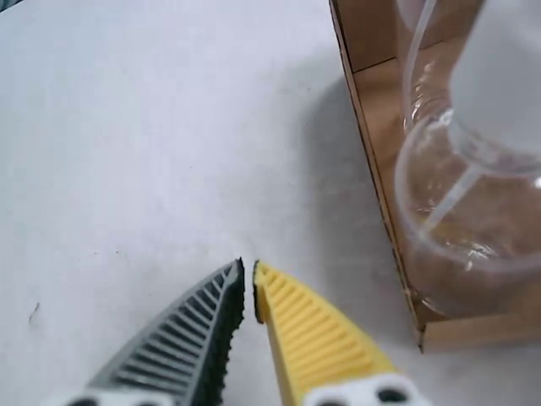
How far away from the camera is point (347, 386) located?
0.251 feet

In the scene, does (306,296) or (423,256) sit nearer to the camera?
(306,296)

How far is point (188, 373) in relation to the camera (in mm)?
84

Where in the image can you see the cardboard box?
[373,152]

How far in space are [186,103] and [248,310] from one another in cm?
14.4

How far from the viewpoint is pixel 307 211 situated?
0.19 meters

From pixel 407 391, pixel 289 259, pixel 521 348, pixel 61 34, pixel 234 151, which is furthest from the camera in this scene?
pixel 61 34

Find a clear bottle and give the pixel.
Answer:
[474,211]

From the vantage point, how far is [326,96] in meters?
0.22

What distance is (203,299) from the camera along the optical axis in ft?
0.37

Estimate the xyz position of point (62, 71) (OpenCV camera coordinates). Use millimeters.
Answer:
(-170, -107, 311)

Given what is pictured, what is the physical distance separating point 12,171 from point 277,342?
0.27 meters

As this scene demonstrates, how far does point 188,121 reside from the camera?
0.24 metres

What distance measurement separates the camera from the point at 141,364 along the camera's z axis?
0.282 ft

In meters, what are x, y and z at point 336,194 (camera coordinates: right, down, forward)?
(0.033, -0.005, 0.191)

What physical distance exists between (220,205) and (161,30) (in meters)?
0.17

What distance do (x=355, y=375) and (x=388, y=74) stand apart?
17.1cm

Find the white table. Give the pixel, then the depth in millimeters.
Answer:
(127, 126), 259 millimeters

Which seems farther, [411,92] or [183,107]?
[183,107]

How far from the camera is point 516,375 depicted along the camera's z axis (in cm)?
13.9
